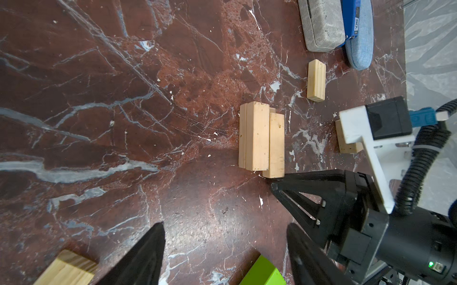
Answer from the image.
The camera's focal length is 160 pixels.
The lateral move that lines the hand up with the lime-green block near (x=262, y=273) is 4.4 centimeters right.
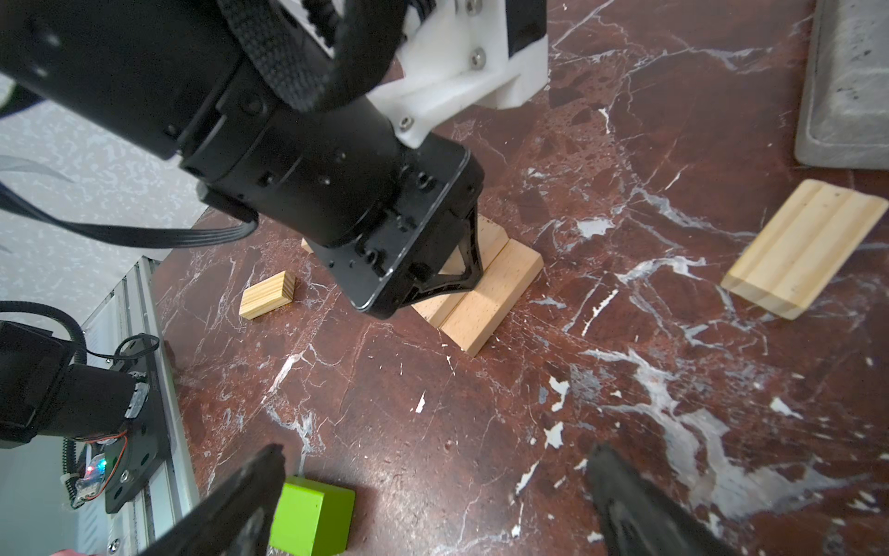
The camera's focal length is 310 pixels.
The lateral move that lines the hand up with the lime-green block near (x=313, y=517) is 6.6 centimeters left.
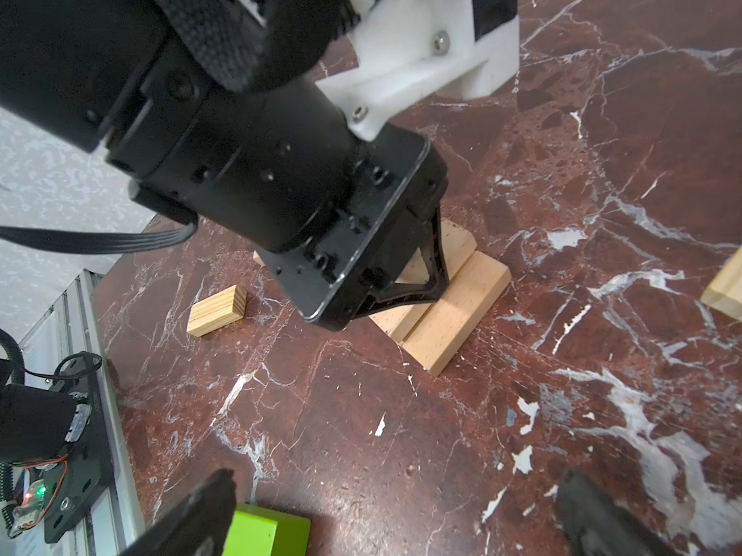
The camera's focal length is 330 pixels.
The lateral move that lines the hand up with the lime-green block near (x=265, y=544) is 6.6 centimeters left.
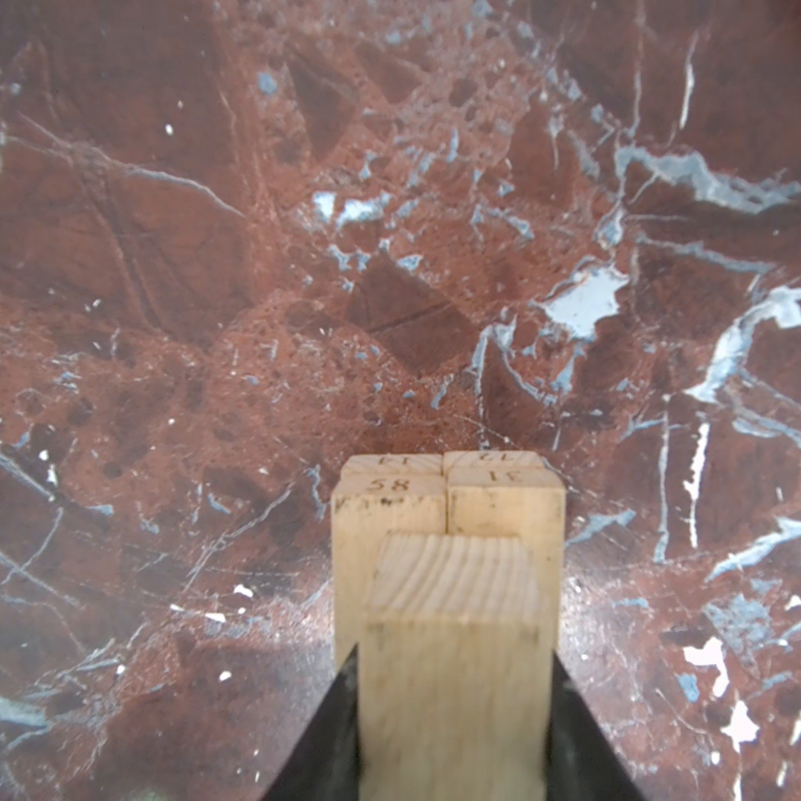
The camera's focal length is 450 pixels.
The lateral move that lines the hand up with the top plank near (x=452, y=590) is 0.2 centimeters right.
